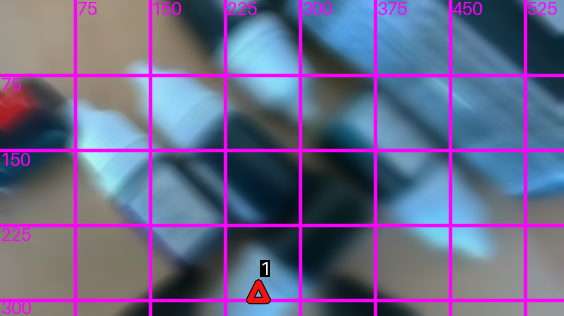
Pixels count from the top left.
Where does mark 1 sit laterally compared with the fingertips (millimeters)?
3 mm to the left

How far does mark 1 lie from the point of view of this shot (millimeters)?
95 mm

